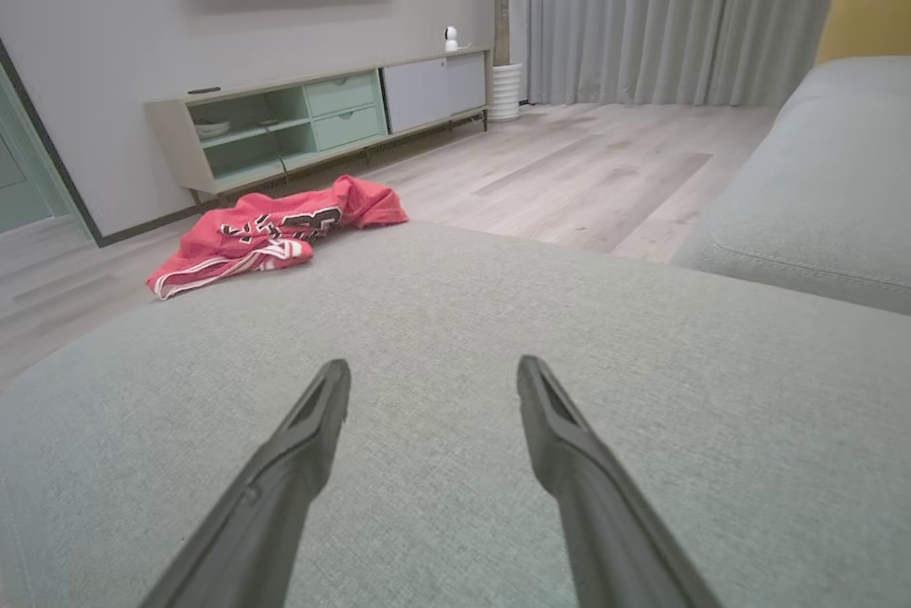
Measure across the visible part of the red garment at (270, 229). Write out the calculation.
Physical size ~ 28.0 cm
Opposite edges: (172, 256), (397, 196)
Size in pixels = sqrt((397 - 172)**2 + (256 - 196)**2) = 233 px
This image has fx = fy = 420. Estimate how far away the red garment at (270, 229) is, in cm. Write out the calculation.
Distance = focal length * physical size / size in pixels = 420 * 28.0 / 233 = 50.5 cm
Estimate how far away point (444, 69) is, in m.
2.426
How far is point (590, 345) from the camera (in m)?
0.261
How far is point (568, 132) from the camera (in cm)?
261.2
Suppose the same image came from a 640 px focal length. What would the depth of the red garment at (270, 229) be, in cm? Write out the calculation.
Distance = focal length * physical size / size in pixels = 640 * 28.0 / 233 = 76.9 cm
